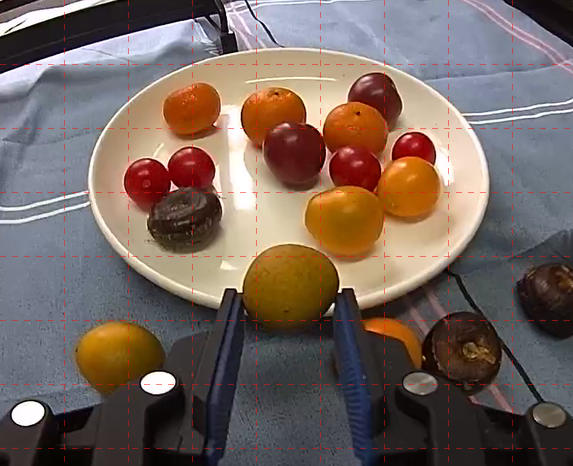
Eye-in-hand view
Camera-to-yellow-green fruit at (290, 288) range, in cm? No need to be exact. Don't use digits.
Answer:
Eleven centimetres
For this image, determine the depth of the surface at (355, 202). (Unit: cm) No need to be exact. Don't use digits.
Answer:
Twenty-two centimetres
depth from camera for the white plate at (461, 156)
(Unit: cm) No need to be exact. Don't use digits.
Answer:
Twenty-seven centimetres
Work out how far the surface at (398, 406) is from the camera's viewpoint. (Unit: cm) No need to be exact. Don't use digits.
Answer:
Eight centimetres
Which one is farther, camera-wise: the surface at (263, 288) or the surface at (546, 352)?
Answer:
The surface at (546, 352)
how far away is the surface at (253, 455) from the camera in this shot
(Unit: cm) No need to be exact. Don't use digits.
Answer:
Seventeen centimetres
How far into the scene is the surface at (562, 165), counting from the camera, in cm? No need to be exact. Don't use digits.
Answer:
Thirty centimetres
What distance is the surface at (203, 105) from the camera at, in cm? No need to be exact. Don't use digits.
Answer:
Twenty-nine centimetres
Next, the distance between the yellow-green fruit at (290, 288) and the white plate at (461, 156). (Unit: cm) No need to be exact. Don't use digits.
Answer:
Twenty centimetres
